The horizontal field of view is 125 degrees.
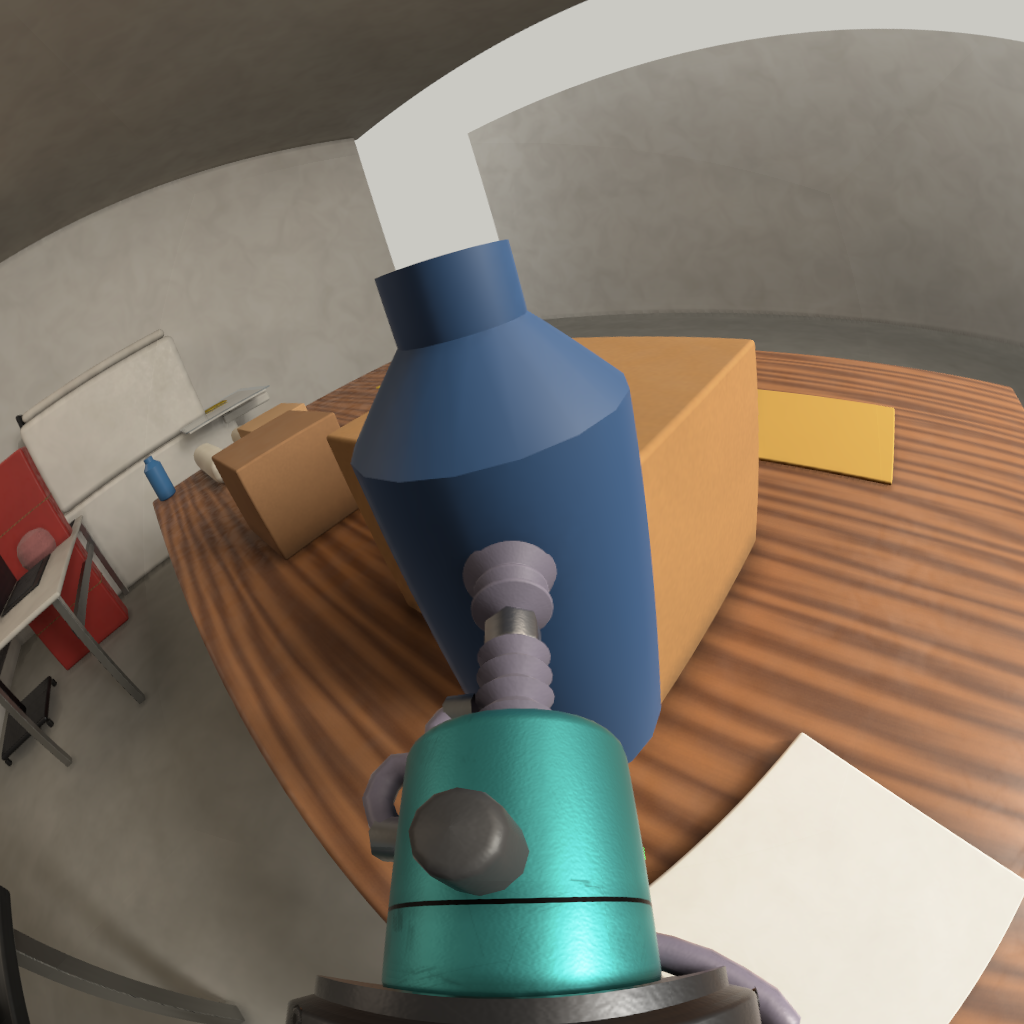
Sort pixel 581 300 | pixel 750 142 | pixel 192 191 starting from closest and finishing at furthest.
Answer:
pixel 192 191
pixel 750 142
pixel 581 300

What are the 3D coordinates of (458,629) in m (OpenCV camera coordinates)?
(-0.017, 0.036, 0.142)

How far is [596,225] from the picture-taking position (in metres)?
5.322

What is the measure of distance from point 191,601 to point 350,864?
0.695 metres

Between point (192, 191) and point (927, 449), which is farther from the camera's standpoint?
point (192, 191)

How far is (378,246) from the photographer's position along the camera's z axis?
4.906 m

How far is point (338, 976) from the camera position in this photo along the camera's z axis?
732 mm

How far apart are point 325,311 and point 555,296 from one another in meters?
3.403

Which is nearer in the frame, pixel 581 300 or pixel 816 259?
pixel 816 259

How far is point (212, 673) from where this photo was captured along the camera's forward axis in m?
1.883

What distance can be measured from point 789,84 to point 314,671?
19.310 feet

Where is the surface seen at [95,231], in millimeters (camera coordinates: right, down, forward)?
(-3907, -2631, 2589)

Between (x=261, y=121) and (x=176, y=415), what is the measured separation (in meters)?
2.779

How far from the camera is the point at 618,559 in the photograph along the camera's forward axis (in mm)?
134

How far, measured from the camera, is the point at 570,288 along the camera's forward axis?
20.350 ft

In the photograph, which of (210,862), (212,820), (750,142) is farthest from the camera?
(750,142)

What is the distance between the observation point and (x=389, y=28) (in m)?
1.984

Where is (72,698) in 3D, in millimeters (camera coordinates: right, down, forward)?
(-2826, 1199, 1904)

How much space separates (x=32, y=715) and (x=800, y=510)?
3.903 m

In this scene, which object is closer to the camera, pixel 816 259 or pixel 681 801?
pixel 681 801

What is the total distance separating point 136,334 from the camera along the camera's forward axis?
10.629 feet

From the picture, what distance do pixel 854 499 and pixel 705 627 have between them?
0.334m

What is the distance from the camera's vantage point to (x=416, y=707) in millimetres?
472
